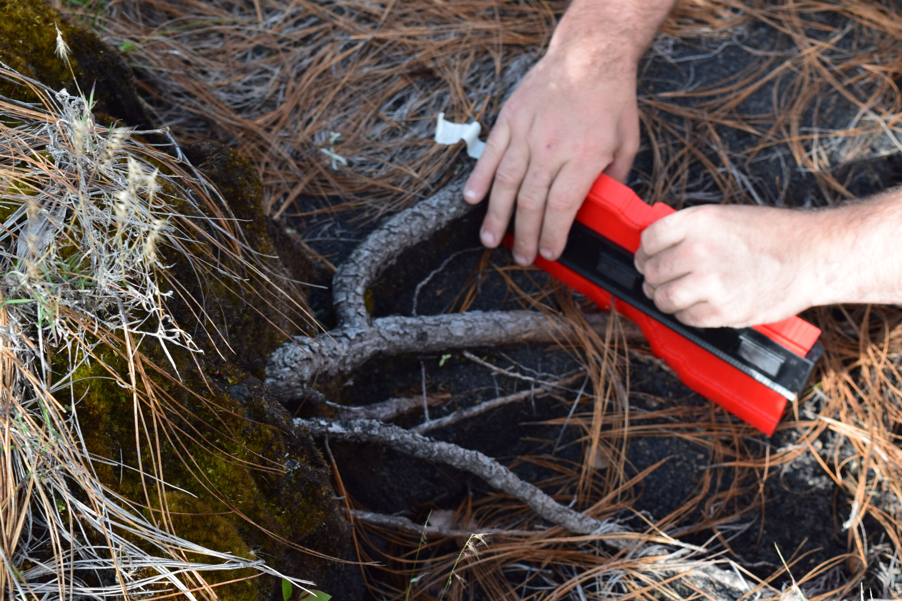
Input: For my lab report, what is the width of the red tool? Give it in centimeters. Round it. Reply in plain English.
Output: The estimated width of the red tool is 11 centimeters.
